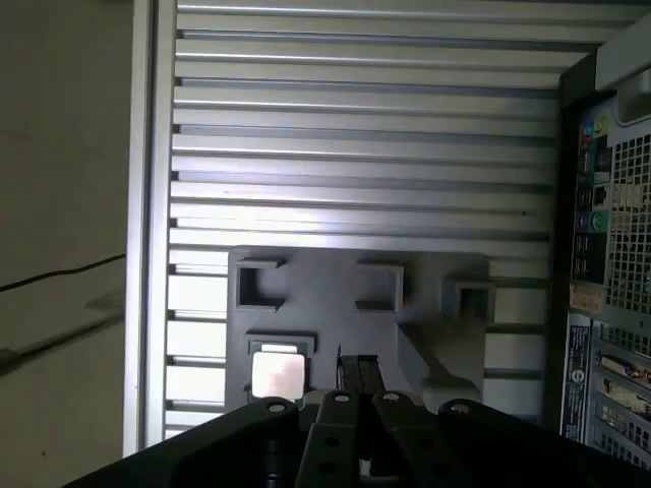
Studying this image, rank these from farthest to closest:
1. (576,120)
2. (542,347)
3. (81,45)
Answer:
(81,45) > (542,347) > (576,120)

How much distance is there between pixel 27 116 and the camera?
117.5 centimetres

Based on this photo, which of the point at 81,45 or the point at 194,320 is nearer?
the point at 194,320

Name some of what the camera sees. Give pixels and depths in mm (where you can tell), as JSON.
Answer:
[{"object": "cpu", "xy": [277, 373], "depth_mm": 324}, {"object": "case wall", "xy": [610, 254], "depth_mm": 277}, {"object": "black cable", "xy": [61, 273]}]

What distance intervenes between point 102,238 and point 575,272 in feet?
4.01

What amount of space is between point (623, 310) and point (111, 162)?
1267 mm

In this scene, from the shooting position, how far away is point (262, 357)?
324 millimetres

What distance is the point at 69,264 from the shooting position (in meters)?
1.19

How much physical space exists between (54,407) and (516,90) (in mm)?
1446

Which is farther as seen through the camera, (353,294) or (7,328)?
(7,328)

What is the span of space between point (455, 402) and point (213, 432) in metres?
0.07

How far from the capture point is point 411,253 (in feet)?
1.10

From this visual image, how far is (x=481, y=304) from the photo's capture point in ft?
1.00

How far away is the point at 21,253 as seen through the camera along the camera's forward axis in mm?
1185

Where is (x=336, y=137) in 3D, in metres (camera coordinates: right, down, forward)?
(0.008, -0.094, 0.340)

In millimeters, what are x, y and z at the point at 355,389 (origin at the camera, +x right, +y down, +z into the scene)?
(10, 46, 132)

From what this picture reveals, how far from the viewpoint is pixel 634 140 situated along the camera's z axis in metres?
0.26

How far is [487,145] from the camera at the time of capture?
33.7cm
